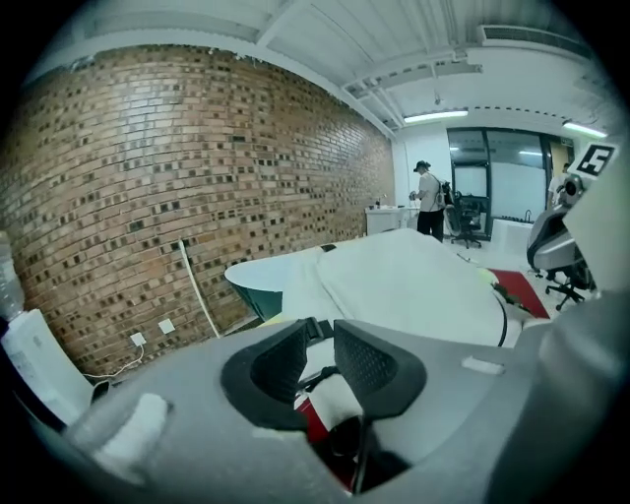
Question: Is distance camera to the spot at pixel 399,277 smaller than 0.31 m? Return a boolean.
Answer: True

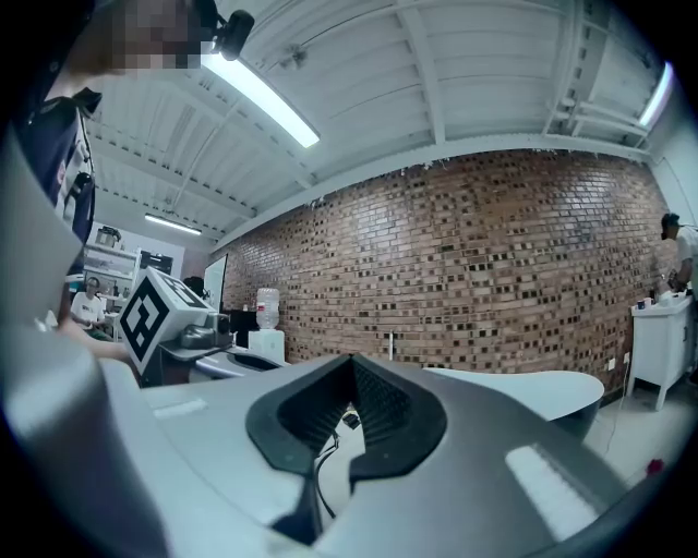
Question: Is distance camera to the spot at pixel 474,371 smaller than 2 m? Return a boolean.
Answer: True

